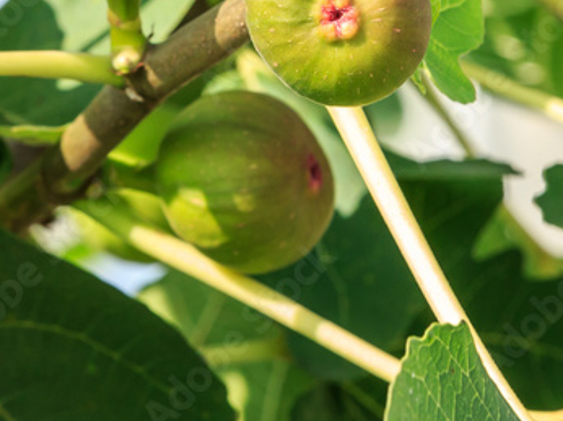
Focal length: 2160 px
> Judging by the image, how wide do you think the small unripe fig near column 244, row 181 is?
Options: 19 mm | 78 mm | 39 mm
39 mm
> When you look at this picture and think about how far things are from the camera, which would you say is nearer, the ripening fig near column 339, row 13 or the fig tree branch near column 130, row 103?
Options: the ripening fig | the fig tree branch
the ripening fig
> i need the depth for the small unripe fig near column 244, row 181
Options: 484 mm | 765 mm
484 mm
